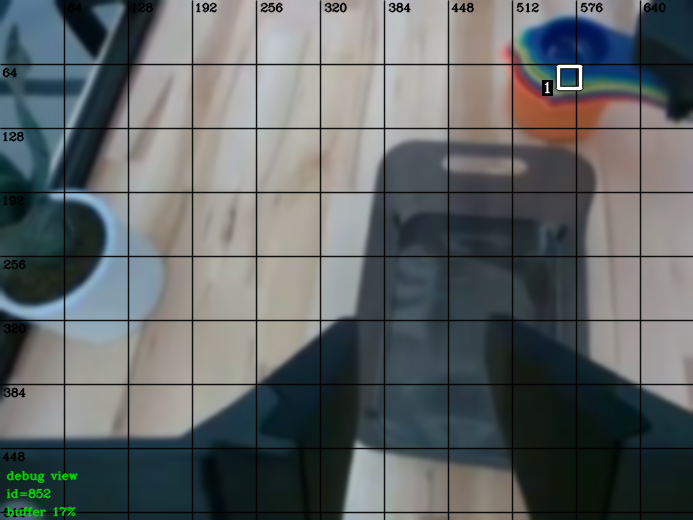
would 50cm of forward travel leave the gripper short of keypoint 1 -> No.
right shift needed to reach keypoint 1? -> Yes.
